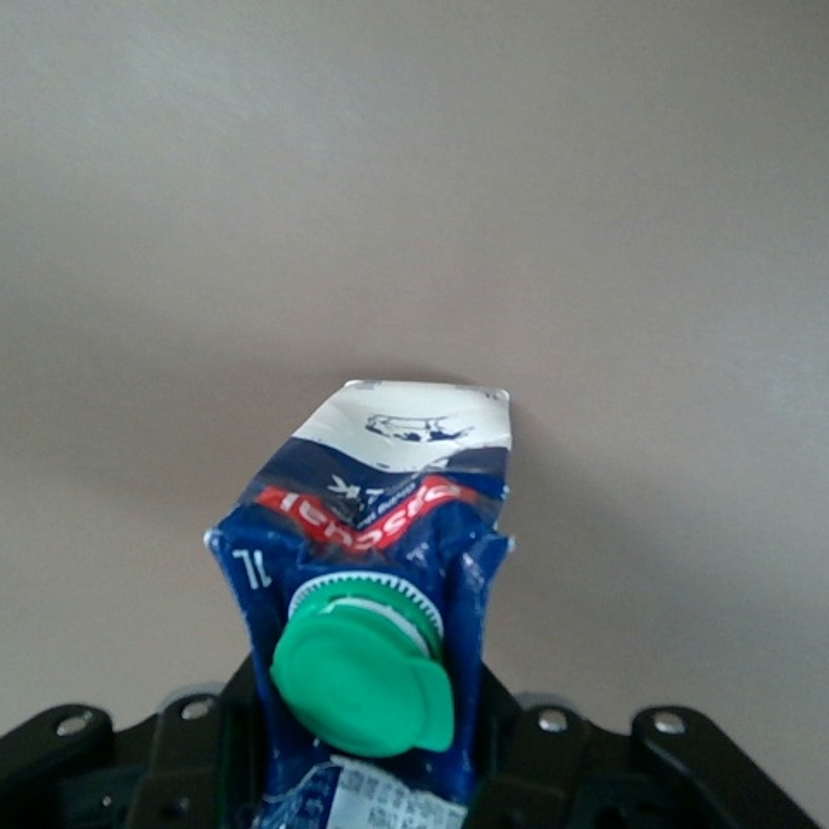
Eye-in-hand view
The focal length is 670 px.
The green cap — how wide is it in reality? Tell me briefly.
Around 34 mm, I'd say.
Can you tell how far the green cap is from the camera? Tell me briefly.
125 mm or so.
